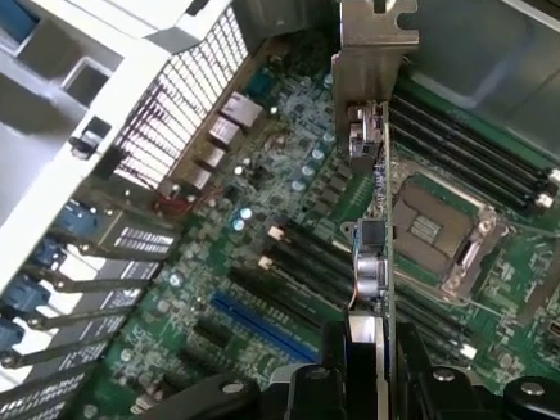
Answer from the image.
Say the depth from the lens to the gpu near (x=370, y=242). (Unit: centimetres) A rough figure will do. approx. 15 centimetres
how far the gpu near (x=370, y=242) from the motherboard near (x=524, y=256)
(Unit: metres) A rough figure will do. approx. 0.24 metres
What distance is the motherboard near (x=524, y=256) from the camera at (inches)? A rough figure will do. approx. 13 inches
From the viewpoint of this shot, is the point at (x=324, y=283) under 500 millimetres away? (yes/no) yes
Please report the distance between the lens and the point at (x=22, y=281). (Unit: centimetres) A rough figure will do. approx. 24 centimetres
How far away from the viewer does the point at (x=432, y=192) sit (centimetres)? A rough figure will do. approx. 35 centimetres
